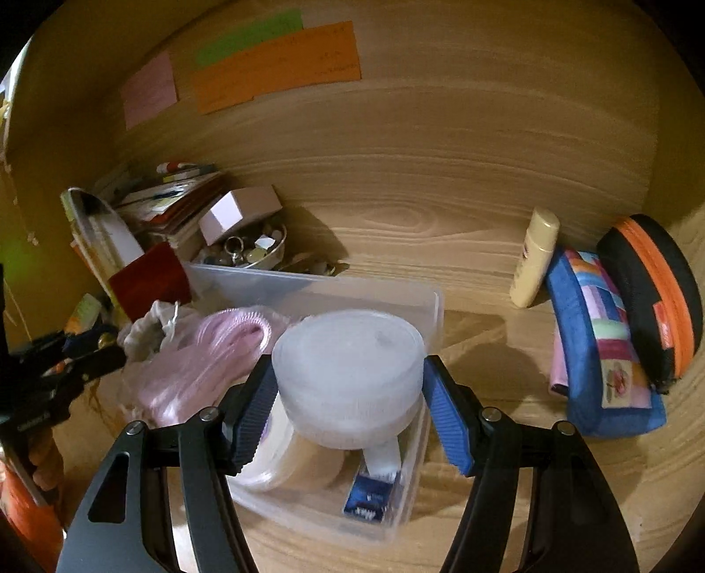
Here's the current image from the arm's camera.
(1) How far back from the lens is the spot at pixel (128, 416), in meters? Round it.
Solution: It's 0.12 m away.
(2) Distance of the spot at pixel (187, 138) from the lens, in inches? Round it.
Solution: Maybe 11 in.
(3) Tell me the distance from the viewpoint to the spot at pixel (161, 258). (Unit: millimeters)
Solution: Approximately 224 mm.
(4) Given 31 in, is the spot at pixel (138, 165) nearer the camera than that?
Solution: Yes.
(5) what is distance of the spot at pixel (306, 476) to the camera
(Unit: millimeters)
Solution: The camera is 118 mm from the spot at pixel (306, 476).
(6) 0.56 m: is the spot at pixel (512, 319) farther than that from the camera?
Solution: No.
